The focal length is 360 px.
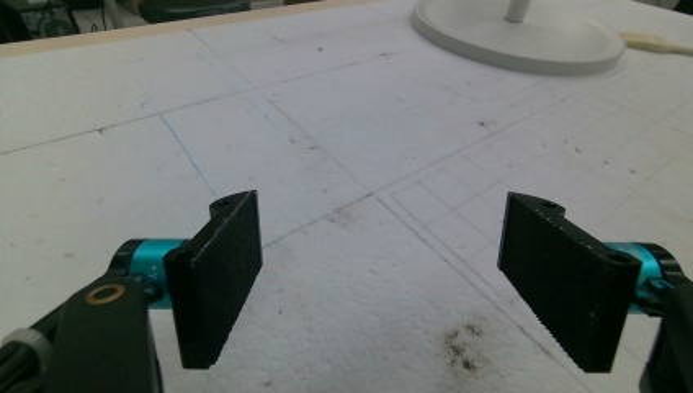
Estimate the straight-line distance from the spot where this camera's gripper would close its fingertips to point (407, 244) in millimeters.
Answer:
48

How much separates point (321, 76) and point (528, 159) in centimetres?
15.6

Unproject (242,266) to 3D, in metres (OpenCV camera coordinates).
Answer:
(-0.026, 0.017, 0.089)

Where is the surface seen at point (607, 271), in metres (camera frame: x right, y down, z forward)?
(0.049, 0.014, 0.066)

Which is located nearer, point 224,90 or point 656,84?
point 224,90

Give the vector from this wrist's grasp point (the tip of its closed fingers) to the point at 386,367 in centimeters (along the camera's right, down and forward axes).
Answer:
(0.4, 4.9, 0.4)

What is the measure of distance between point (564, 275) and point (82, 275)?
6.23 inches

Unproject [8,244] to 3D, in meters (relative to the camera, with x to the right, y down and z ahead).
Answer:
(-0.135, 0.019, 0.141)

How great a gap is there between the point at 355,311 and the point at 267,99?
6.40 inches

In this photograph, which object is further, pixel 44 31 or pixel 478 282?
pixel 44 31

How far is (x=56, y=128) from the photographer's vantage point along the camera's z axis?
199 mm

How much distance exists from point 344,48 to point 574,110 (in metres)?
0.190

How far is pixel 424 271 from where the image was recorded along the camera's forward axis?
14.7 centimetres

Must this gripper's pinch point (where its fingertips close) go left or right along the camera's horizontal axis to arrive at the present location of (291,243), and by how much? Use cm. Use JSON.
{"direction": "left", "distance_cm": 3.3}

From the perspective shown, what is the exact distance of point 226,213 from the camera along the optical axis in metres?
0.085

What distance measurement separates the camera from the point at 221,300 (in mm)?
77

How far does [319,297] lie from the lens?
0.441 ft

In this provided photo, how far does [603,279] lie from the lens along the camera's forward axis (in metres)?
0.067

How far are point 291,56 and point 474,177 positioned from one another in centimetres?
18.4

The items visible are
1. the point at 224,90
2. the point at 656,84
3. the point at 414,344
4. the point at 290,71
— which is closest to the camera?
the point at 414,344

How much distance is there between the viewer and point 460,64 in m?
0.305

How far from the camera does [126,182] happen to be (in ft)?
0.562

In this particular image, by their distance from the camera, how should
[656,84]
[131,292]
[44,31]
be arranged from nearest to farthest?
[131,292] → [656,84] → [44,31]

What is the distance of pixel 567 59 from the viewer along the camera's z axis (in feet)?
0.982

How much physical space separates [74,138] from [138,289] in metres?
0.179

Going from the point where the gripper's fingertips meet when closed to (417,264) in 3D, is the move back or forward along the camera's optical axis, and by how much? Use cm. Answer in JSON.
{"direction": "forward", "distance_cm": 3.5}

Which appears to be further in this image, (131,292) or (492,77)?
(492,77)
